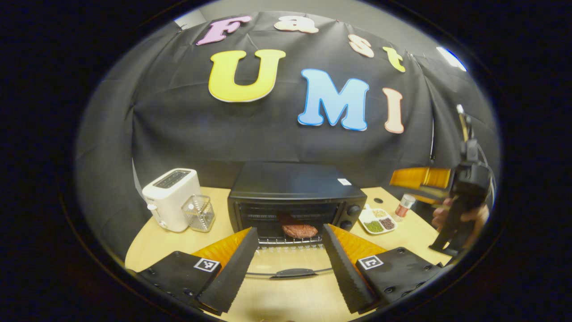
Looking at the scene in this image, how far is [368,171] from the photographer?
72.3 cm

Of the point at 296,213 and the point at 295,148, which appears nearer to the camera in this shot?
the point at 296,213

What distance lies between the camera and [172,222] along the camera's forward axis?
30.0 cm

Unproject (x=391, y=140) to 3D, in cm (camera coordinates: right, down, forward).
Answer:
(62.0, -15.7, 66.7)

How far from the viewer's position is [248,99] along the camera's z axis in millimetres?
538

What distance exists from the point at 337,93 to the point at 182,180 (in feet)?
2.514

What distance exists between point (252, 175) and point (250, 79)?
1.544 feet

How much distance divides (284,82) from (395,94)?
0.677 meters

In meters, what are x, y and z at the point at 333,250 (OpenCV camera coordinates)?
(0.040, 0.083, 0.095)

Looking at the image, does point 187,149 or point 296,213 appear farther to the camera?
point 187,149

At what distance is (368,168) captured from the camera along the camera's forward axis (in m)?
0.718

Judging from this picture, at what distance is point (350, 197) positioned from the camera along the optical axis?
0.322 meters

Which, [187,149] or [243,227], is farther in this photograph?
[187,149]

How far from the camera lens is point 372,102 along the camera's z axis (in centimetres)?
59.5

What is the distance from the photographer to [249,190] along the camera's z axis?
324 mm

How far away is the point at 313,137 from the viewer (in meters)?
0.637

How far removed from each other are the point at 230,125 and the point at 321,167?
1.404 ft

